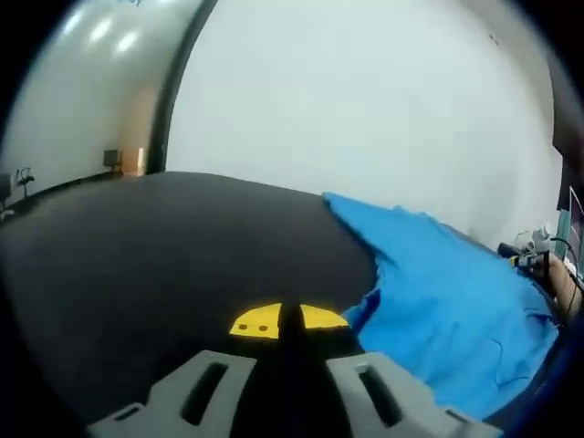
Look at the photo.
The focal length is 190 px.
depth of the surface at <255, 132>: 57.0 cm
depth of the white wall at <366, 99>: 53.6 cm
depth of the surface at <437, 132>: 56.1 cm
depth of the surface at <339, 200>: 48.6 cm
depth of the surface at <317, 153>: 59.7 cm
